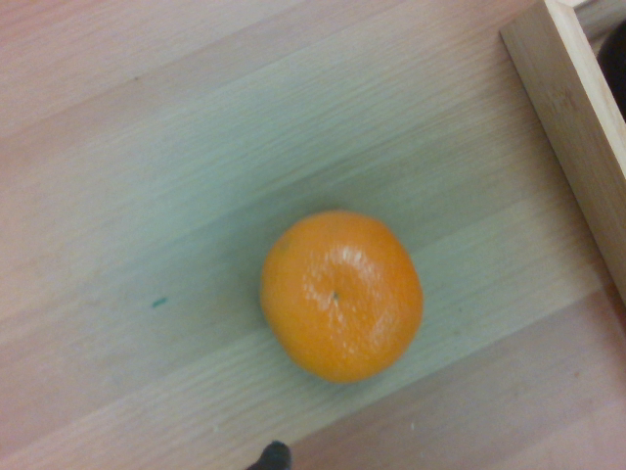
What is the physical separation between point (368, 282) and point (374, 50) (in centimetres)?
9.6

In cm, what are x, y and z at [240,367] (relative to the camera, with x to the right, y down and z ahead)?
(-2.7, 5.1, 21.7)

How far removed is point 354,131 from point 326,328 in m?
0.082

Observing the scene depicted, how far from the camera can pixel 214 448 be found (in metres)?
0.216

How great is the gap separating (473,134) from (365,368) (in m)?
0.102

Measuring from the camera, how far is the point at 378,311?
17.5 centimetres

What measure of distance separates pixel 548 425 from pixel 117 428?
0.161m

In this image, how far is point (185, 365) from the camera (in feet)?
0.707

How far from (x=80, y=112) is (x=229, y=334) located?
0.096 meters

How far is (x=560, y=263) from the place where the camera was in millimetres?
229

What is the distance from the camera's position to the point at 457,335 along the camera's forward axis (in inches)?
8.88

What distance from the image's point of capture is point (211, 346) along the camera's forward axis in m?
0.216

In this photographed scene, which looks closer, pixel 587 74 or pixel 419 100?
pixel 587 74

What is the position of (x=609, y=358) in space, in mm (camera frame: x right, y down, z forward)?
(114, 50, 232)

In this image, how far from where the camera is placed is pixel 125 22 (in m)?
0.214

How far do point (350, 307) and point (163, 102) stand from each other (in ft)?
0.339

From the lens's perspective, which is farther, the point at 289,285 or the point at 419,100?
the point at 419,100

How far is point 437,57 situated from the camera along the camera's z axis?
225 millimetres

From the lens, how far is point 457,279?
226mm

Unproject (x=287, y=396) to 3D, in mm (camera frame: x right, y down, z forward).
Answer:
(-10, 61, 219)

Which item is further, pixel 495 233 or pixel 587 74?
pixel 495 233
